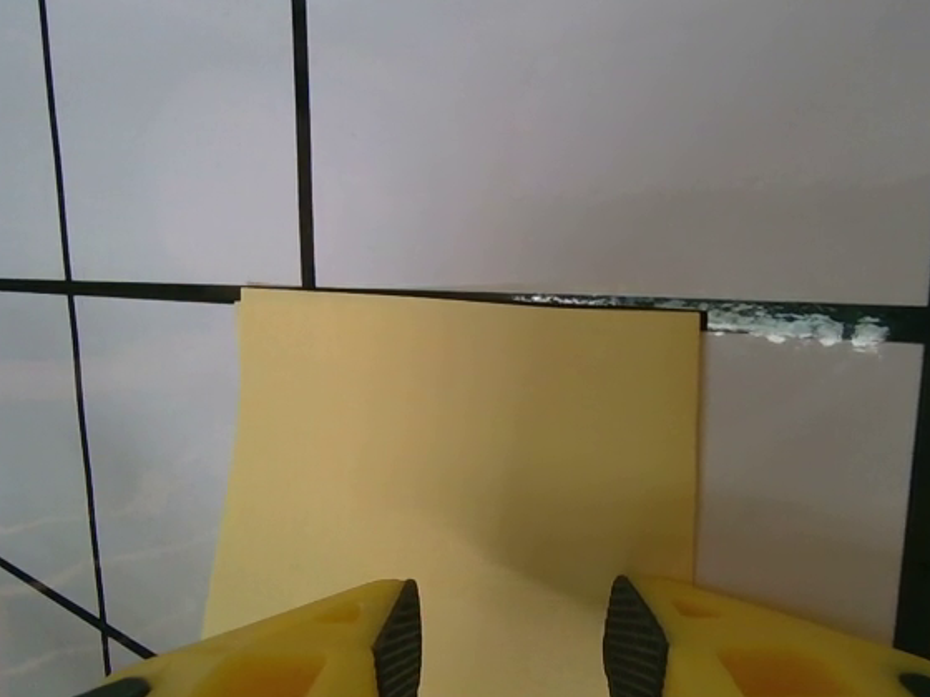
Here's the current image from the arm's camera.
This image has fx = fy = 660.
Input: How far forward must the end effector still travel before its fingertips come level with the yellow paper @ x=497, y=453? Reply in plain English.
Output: 0.7 inches more.
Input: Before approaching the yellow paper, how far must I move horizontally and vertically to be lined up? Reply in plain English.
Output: Needs 0.1 inches to the left and 0.6 inches up to point at the yellow paper.
